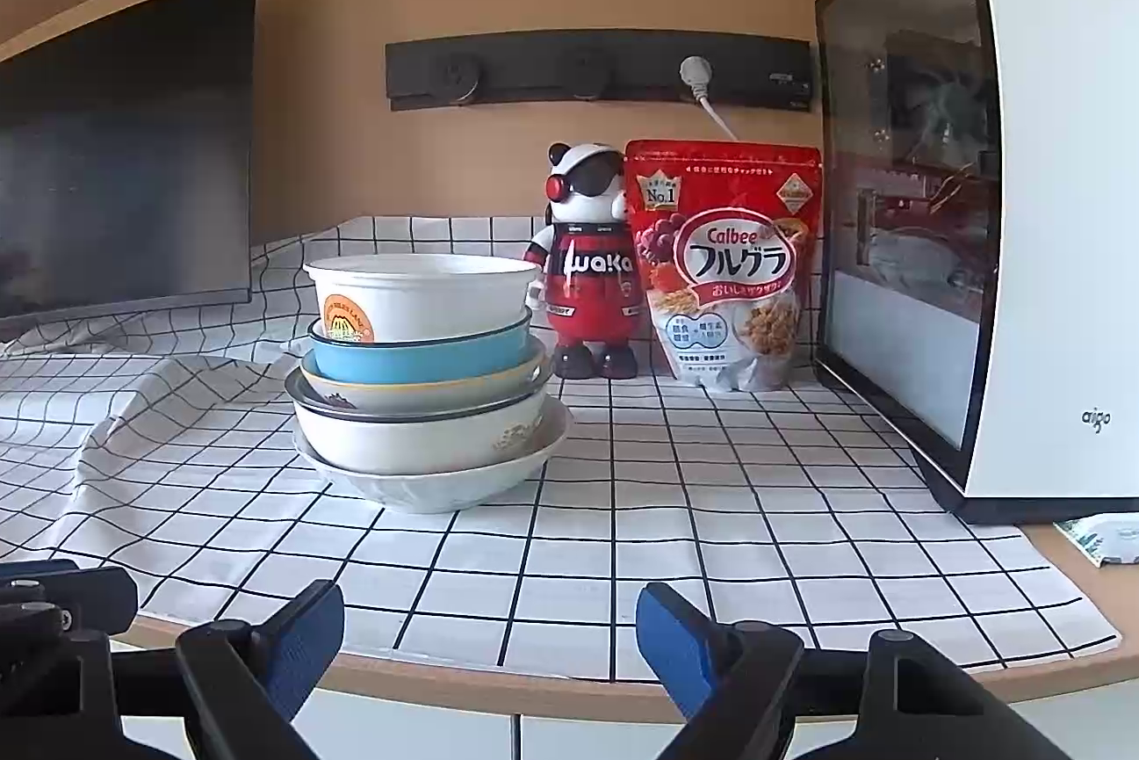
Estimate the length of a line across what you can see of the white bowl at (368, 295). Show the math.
True size ≈ 12.0 cm
Edge pixels: (318, 299), (525, 294)
Size in the image = √((525 − 318)² + (299 − 294)²) = 207 px
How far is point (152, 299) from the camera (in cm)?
72.7
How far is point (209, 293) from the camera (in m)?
0.71
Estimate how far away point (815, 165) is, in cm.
57.4
